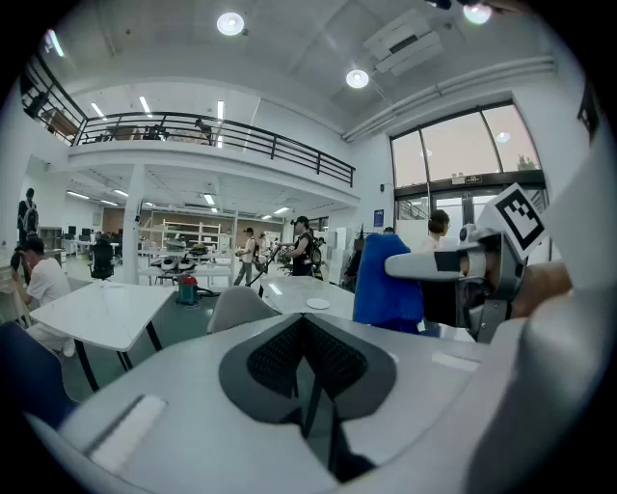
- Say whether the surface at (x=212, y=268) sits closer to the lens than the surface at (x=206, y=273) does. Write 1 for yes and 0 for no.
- 0
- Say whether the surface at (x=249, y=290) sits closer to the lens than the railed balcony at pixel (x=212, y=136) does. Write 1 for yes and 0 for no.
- 1
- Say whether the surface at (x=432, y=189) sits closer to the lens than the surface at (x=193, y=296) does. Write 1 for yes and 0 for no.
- 0
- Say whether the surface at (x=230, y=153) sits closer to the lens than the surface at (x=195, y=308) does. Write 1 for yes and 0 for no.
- 0
